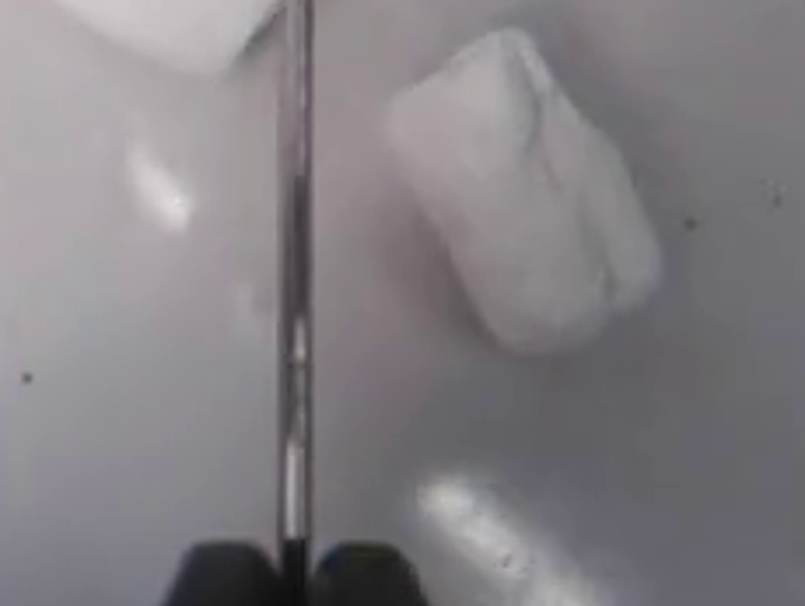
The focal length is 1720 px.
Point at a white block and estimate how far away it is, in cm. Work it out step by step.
Location: (516, 180)
Opposite edges: (454, 61), (600, 328)
Size in pixels = √((600 - 454)² + (328 - 61)²) = 304 px
Physical size ≈ 2.9 cm
Depth = focal length × physical size / size in pixels = 1720 × 2.9 / 304 = 16.4 cm
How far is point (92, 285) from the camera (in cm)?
15.1
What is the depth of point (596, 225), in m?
0.168
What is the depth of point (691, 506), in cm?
16.4
